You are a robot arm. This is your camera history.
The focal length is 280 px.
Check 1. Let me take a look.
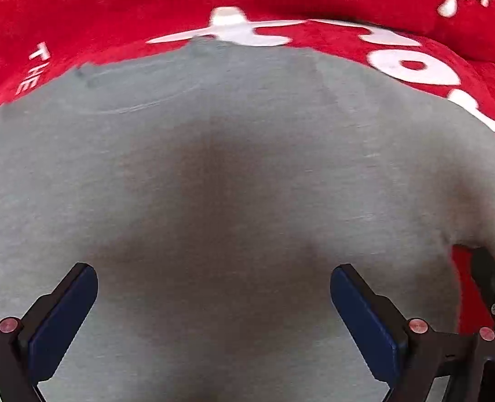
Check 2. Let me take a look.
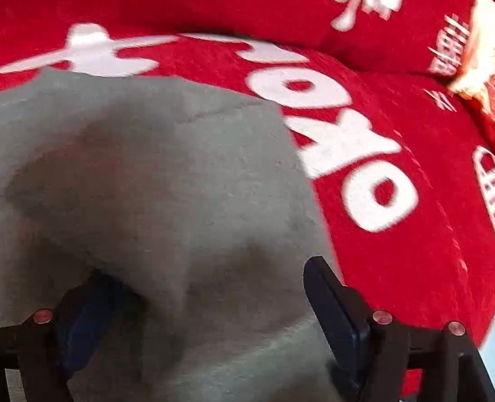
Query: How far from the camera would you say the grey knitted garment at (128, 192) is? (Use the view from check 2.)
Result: about 5.7 inches
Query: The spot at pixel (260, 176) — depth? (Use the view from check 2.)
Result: about 7.3 inches
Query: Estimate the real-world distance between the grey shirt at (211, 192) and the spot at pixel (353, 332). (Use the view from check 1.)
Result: about 4.4 inches
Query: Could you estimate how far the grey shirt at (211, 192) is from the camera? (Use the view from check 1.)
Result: about 6.6 inches
